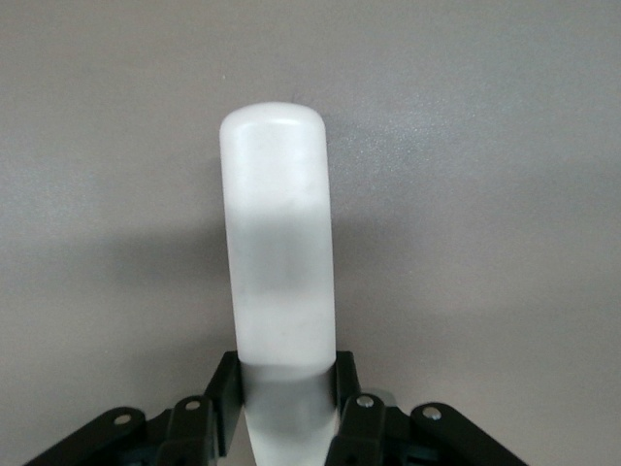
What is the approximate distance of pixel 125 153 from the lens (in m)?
0.189

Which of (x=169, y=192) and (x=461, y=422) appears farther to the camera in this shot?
(x=169, y=192)

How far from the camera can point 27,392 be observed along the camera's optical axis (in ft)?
0.672

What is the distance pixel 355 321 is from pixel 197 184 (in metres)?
0.107

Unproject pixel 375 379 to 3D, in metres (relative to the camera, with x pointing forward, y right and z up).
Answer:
(0.197, 0.033, -0.076)

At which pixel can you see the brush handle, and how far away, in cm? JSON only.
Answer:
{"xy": [278, 263], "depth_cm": 13.5}

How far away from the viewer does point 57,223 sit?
194 mm

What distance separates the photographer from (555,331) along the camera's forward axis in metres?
0.192

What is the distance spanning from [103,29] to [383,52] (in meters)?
0.138

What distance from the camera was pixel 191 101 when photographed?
186mm

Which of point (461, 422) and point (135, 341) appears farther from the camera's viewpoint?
point (135, 341)

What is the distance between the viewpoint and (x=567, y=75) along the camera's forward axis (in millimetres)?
179

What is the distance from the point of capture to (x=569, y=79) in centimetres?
17.9

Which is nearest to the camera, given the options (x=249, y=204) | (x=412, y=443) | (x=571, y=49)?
(x=412, y=443)

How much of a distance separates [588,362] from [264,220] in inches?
7.29

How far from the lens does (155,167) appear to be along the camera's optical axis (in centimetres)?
19.0

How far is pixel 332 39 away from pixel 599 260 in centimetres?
17.3

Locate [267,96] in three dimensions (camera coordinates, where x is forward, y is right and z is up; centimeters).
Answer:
(18.4, -2.2, 6.8)
